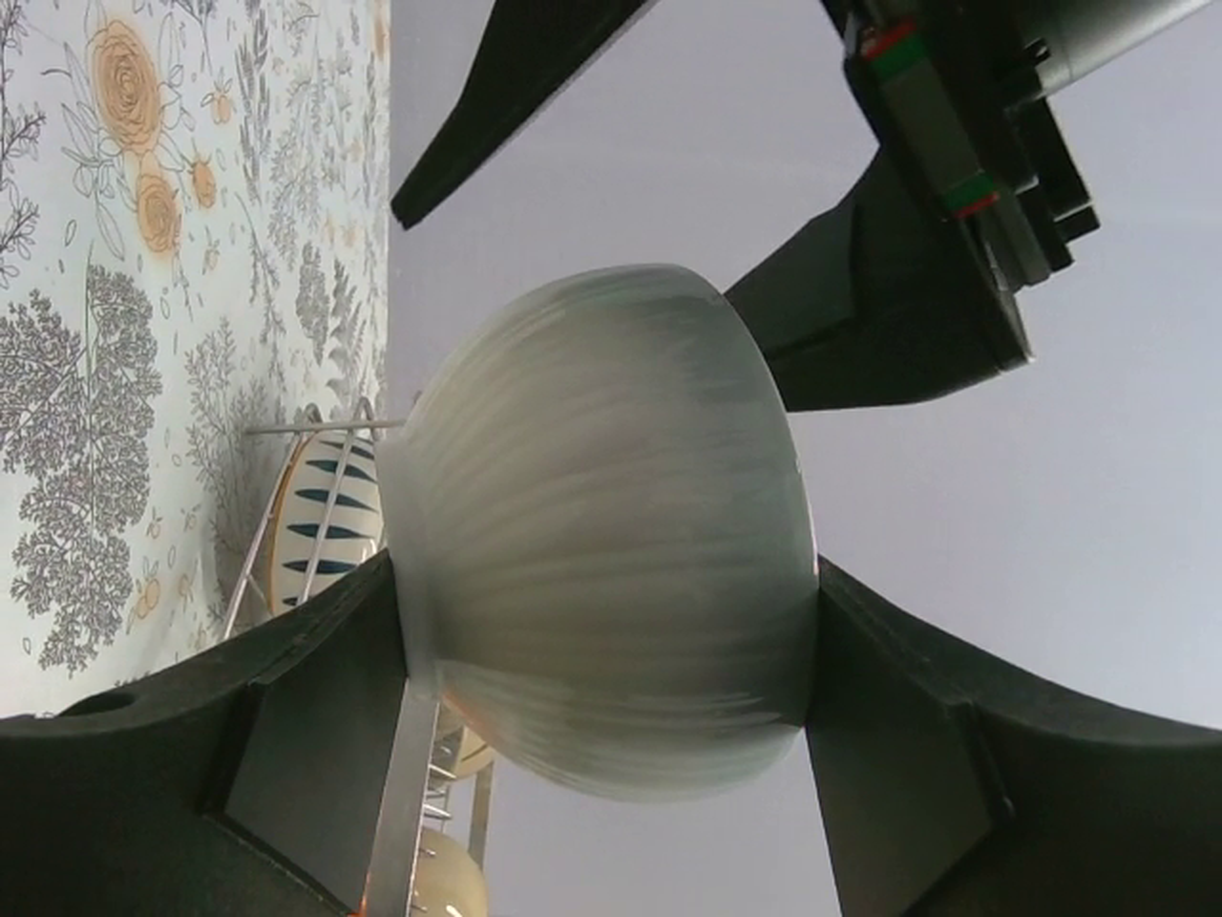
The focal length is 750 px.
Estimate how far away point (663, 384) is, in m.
0.13
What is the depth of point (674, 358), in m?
0.13
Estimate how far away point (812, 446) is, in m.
0.69
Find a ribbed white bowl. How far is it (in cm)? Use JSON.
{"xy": [596, 511], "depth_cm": 11.8}
